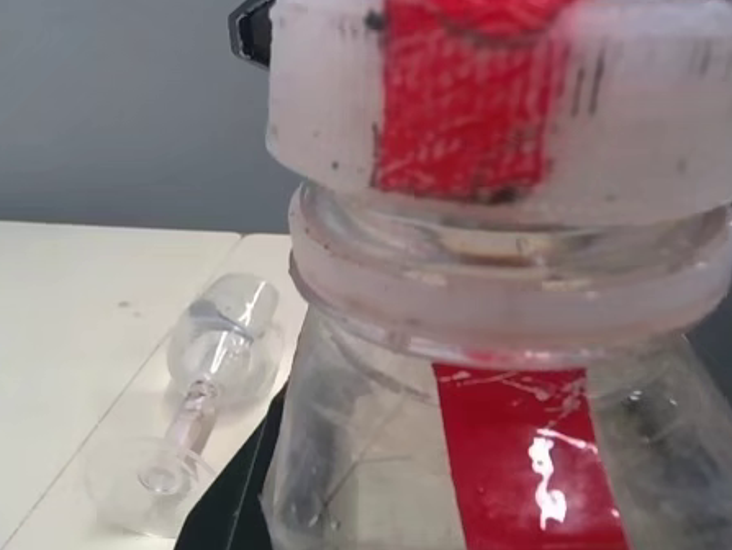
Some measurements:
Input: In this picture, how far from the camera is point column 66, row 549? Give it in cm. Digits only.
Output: 33.1
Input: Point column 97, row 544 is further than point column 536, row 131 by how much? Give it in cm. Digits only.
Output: 26.9
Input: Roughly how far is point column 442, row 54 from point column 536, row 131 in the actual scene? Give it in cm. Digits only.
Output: 1.2
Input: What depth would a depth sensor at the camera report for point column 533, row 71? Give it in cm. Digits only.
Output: 6.2
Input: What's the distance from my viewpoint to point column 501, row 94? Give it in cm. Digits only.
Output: 6.3
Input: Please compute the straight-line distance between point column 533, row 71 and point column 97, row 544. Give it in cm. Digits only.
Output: 34.7
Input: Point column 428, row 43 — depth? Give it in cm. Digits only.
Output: 6.5
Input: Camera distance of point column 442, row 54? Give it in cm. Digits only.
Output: 6.4
